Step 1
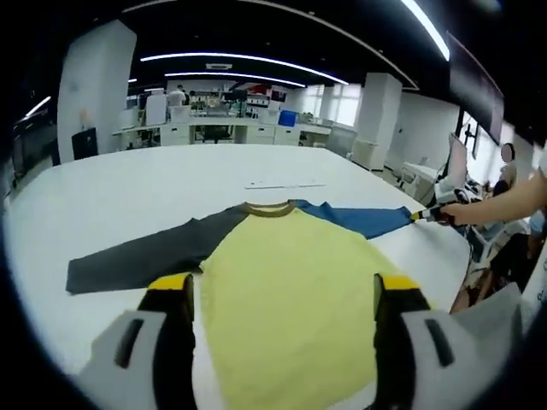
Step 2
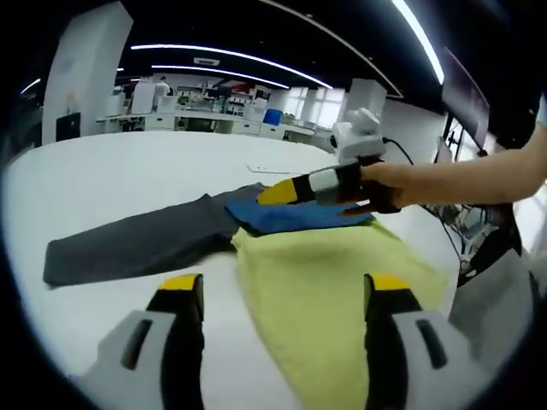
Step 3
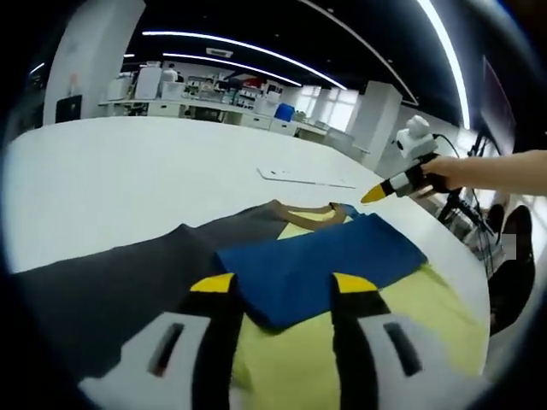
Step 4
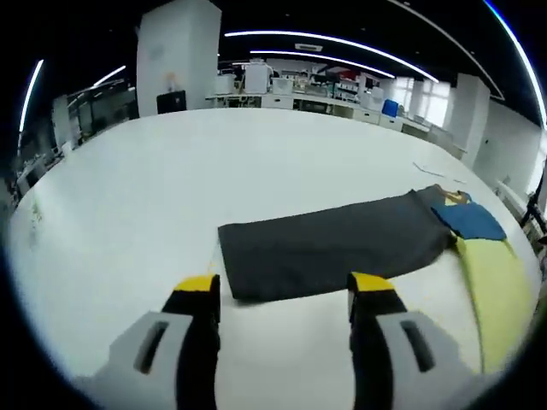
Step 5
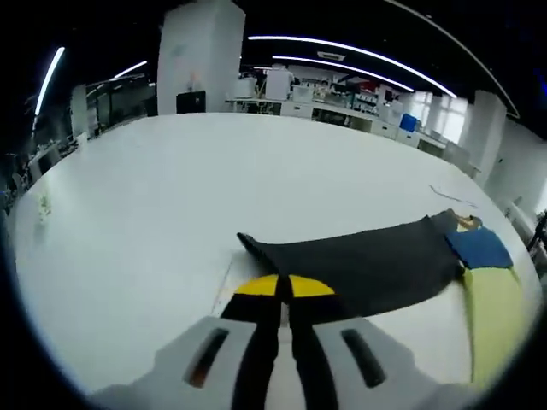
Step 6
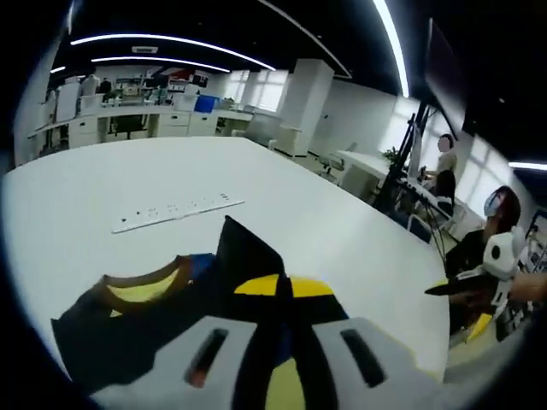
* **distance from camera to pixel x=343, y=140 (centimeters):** 454.2
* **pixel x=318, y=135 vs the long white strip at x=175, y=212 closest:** long white strip at x=175, y=212
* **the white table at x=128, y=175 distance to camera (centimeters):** 34.3
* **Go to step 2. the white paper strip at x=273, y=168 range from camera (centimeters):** 58.0
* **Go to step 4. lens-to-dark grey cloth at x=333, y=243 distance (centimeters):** 18.1
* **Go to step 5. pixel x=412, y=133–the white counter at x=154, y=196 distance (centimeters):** 283.9
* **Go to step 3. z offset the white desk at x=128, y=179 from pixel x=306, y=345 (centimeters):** 10.4
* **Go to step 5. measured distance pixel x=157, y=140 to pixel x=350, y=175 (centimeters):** 63.4
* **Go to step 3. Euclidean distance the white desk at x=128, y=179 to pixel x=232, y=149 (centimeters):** 30.1
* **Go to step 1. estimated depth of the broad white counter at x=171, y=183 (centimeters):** 50.1
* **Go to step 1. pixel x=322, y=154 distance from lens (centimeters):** 113.5
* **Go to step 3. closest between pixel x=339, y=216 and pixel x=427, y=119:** pixel x=339, y=216
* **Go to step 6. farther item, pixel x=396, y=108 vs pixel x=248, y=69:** pixel x=248, y=69
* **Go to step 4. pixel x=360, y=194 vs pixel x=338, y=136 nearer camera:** pixel x=360, y=194
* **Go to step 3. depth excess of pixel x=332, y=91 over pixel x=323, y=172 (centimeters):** 470.0
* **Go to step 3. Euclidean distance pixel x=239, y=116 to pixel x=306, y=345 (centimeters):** 238.3
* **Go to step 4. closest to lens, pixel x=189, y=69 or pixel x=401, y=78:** pixel x=189, y=69
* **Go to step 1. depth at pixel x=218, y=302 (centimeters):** 21.2
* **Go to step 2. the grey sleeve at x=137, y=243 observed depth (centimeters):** 17.6
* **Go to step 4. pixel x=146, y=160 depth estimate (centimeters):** 32.5
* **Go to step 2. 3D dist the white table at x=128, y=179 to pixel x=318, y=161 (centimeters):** 79.6
